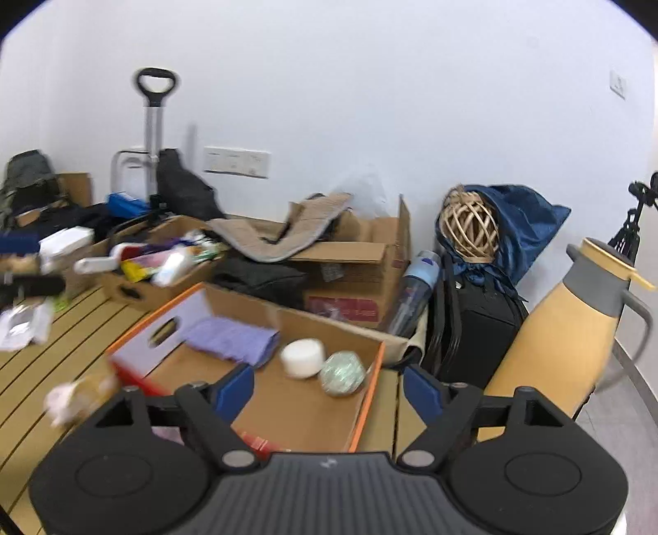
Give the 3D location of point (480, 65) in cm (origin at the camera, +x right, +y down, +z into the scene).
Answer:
(45.8, -70.6, 64.2)

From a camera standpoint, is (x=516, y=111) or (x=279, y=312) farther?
(x=516, y=111)

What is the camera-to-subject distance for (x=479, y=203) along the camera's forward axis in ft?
2.410

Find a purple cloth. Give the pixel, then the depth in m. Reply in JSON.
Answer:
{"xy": [232, 340], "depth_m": 0.443}

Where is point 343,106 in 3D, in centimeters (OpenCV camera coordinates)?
(4.1, -58.2, 80.3)

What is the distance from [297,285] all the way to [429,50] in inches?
32.15

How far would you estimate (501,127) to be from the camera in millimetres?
722

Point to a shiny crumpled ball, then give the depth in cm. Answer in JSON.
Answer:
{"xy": [342, 373], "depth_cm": 39.8}

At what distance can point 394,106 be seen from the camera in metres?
0.773

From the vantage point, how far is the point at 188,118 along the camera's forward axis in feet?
2.930

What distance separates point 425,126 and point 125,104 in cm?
119.4

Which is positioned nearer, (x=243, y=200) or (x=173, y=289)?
(x=173, y=289)

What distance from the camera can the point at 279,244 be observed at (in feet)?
2.023

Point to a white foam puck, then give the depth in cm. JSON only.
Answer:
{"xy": [302, 357], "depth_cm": 43.3}

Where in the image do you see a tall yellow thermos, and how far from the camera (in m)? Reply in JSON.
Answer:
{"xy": [564, 338], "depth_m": 0.267}

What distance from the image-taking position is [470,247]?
75.7 centimetres

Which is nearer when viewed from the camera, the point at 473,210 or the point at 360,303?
the point at 360,303

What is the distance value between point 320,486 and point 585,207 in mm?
1182

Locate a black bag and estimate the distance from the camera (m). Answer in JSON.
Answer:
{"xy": [477, 325], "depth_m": 0.630}

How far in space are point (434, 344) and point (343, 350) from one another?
14.8 centimetres

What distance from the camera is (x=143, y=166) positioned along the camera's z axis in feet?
3.302

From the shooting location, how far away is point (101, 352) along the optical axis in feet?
1.306
